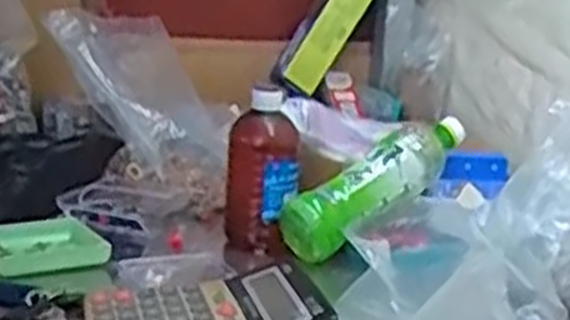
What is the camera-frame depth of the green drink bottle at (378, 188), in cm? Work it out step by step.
Edges: (285, 244), (459, 120)
Physical size across the view ≈ 22.2 cm
Size in pixels = √((459 − 285)² + (244 − 120)²) = 214 px
Focal length ≈ 980 px
Distance from the camera = focal length × physical size ÷ size in pixels = 980 × 22.2 ÷ 214 = 101.7 cm
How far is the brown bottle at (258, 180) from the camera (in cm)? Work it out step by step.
Edges: (268, 84), (259, 254)
Physical size across the view ≈ 18.0 cm
Size in pixels = √((268 − 259)² + (254 − 84)²) = 170 px
Distance from the camera = focal length × physical size ÷ size in pixels = 980 × 18.0 ÷ 170 = 103.8 cm
